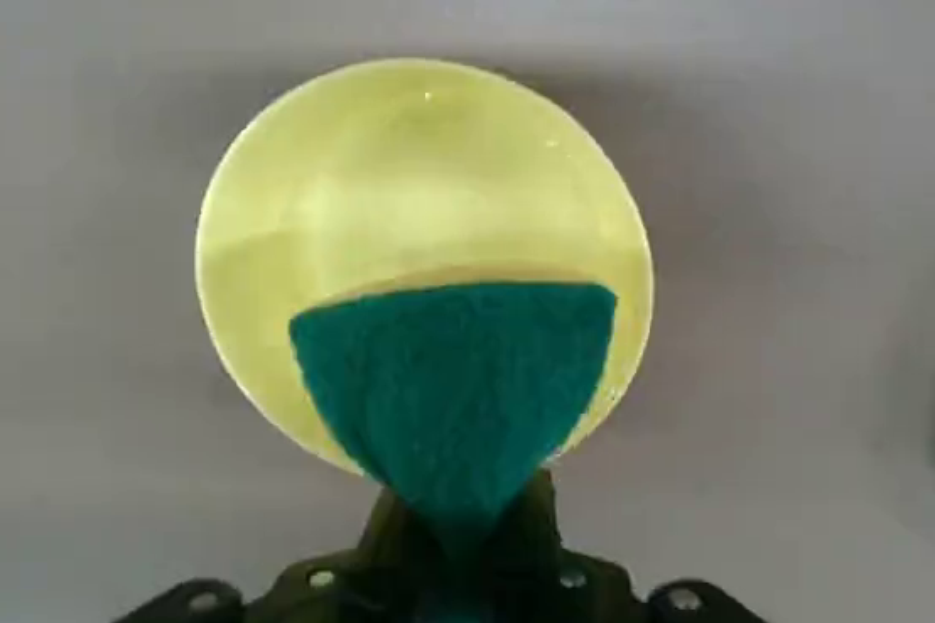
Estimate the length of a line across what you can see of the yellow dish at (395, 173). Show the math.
Real size ~ 12.2 cm
Edges: (196, 283), (644, 236)
Size in the image = sqrt((644 - 196)**2 + (283 - 236)**2) = 450 px
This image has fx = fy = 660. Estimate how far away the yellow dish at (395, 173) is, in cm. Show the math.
Depth = focal length * real size / size in the image = 660 * 12.2 / 450 = 17.9 cm
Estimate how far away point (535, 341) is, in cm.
12.8
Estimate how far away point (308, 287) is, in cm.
20.2
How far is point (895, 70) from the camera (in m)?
0.185
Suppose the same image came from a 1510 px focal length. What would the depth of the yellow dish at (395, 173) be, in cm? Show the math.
Depth = focal length * real size / size in the image = 1510 * 12.2 / 450 = 40.9 cm
